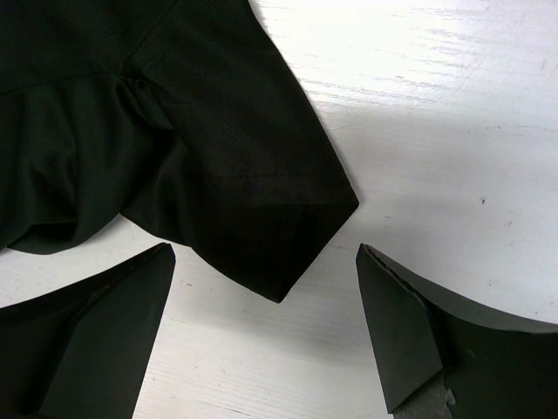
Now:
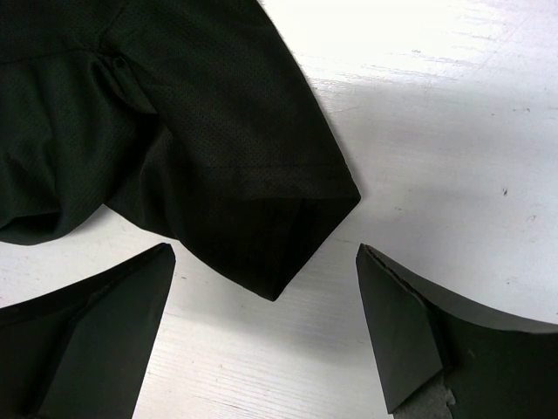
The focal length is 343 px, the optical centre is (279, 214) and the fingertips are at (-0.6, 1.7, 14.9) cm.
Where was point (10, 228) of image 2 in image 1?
[28, 237]
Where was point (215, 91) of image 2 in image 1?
[228, 108]
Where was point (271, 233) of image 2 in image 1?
[275, 240]
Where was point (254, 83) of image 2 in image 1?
[261, 101]
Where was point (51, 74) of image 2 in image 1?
[78, 94]
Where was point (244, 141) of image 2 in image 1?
[254, 153]
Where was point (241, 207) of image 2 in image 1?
[248, 215]
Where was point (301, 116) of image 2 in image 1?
[304, 130]
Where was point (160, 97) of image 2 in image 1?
[178, 114]
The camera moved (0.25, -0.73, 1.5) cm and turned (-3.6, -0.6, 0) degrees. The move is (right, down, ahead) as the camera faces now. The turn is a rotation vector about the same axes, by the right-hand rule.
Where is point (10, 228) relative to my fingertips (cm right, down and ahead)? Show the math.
Match in image 1: (28, 237)
Lens distortion: small
Corrected for the turn = (28, 237) rotated by (3.6, 0.6, 0) degrees = (34, 215)
Disparity in x = 34 - 10 = 24 px
Pixels from centre = 34 - 279 = -245 px
Depth = (focal length * move right - pixels from centre * move ahead) / disparity = (343 * 0.25 - (-245) * 1.5) / 24 = (85.75 - (-367.5)) / 24 = 453.25 / 24 = 18.9 cm
Right of the camera: about -15.1 cm
Down from the camera: about 0.8 cm
From the fingertips = (right, down, depth) - fingertips = (-15.1, 0.8, 18.9) - (-0.6, 1.7, 14.9) = (-14.5, -0.9, 4.0) cm
Between the fingers? no
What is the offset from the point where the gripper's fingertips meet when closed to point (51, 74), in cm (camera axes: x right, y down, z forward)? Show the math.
Match in image 1: (78, 94)
Lens distortion: small
Corrected for the turn = (78, 94) rotated by (3.6, 0.6, 0) degrees = (78, 70)
Disparity in x = 78 - 51 = 27 px
Pixels from centre = 78 - 279 = -201 px
Depth = (focal length * move right - pixels from centre * move ahead) / disparity = (343 * 0.25 - (-201) * 1.5) / 27 = (85.75 - (-301.5)) / 27 = 387.25 / 27 = 14.3 cm
Right of the camera: about -9.6 cm
Down from the camera: about -6.0 cm
From the fingertips = (right, down, depth) - fingertips = (-9.6, -6.0, 14.3) - (-0.6, 1.7, 14.9) = (-9.0, -7.7, -0.6) cm
Between the fingers? no
